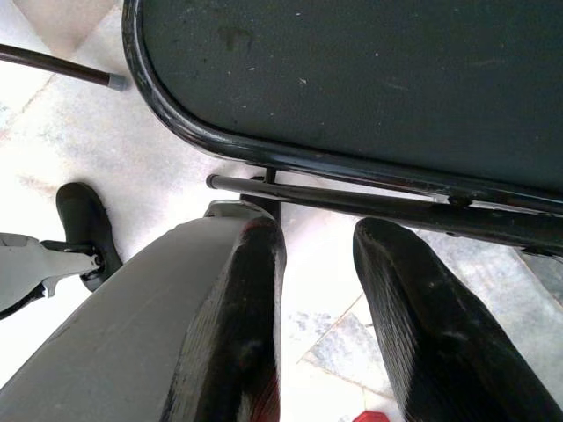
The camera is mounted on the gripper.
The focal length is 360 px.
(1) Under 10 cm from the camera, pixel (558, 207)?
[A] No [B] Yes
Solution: [A] No
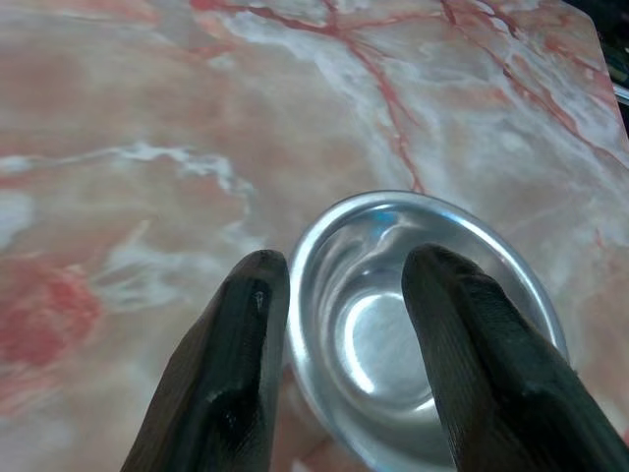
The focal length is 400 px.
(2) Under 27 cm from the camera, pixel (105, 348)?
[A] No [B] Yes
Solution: [B] Yes
